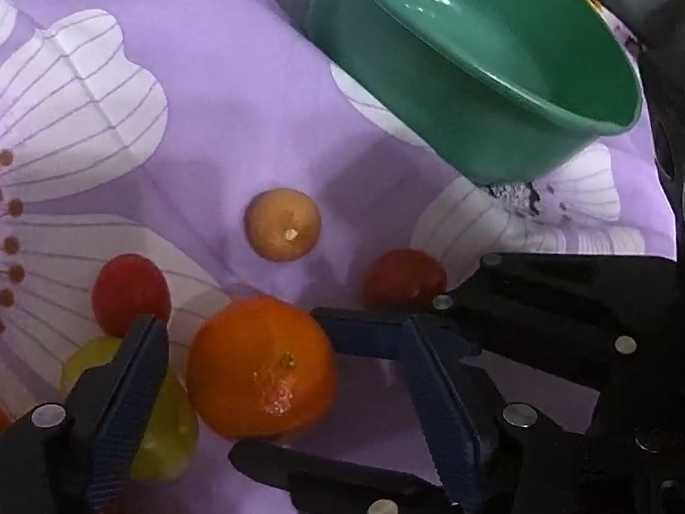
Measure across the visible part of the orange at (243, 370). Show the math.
Actual span ~ 4.3 cm
Edges: (186, 382), (333, 352)
Span in the image = sqrt((333 - 186)**2 + (382 - 352)**2) = 150 px
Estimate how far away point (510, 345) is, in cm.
13.1
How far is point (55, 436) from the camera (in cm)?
6.7
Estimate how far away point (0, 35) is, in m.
0.161
